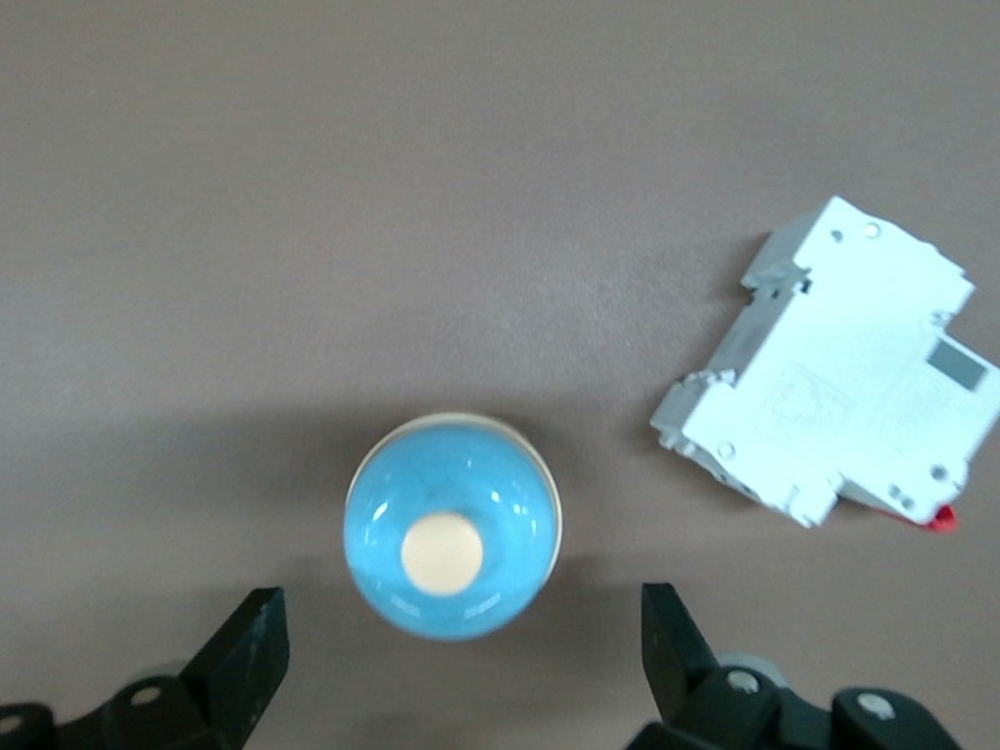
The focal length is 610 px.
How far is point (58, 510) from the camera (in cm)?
18.6
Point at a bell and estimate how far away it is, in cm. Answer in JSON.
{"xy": [452, 528], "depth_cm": 14.6}
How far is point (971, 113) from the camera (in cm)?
18.7
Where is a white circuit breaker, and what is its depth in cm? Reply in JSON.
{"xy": [827, 383], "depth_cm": 15.3}
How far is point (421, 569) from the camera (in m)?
0.15
